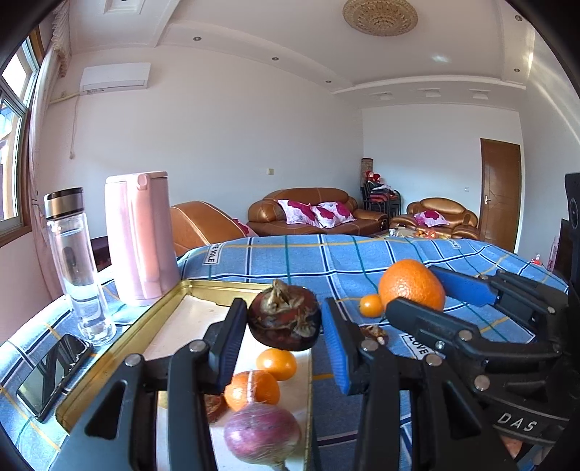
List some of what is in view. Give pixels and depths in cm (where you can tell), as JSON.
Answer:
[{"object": "peeled-looking mandarin", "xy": [252, 392], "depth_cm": 13.9}, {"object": "brown scrap", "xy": [373, 333]}, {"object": "mangosteen", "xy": [285, 317], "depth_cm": 11.0}, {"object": "kumquat", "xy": [371, 305], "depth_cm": 29.4}, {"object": "blue plaid cloth", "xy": [326, 261], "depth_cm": 44.5}, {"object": "gold tray", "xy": [108, 347]}]

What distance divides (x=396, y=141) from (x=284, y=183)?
2642 millimetres

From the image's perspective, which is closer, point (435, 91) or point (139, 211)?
point (139, 211)

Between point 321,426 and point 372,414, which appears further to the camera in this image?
point 321,426

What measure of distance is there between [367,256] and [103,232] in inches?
94.22

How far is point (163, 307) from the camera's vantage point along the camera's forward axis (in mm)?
260

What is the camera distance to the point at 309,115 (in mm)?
3140

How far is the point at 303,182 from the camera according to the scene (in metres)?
3.356

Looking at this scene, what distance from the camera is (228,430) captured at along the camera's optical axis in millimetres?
102

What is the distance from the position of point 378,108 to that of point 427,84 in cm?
151.6

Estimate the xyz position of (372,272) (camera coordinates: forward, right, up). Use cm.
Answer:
(42.5, 18.1, -5.2)

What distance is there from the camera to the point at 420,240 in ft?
1.591

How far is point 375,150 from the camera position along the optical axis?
13.366ft

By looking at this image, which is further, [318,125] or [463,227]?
[318,125]

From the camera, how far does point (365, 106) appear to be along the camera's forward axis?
12.568ft

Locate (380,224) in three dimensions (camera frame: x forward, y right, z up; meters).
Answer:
(3.234, 1.519, 0.360)

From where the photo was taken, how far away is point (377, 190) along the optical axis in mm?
3753

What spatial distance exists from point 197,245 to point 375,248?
1058 millimetres
